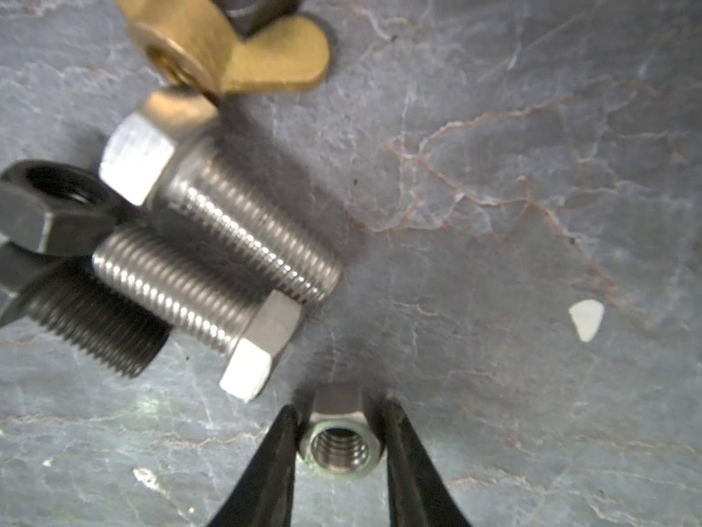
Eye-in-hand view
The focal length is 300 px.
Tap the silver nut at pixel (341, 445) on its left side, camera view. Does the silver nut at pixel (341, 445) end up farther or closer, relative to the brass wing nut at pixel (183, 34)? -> farther
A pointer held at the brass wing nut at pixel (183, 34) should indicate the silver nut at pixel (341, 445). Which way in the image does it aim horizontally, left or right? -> right
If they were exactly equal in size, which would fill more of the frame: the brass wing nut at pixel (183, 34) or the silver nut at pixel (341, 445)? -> the brass wing nut
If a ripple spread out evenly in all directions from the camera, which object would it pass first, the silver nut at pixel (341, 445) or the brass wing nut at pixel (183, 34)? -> the brass wing nut
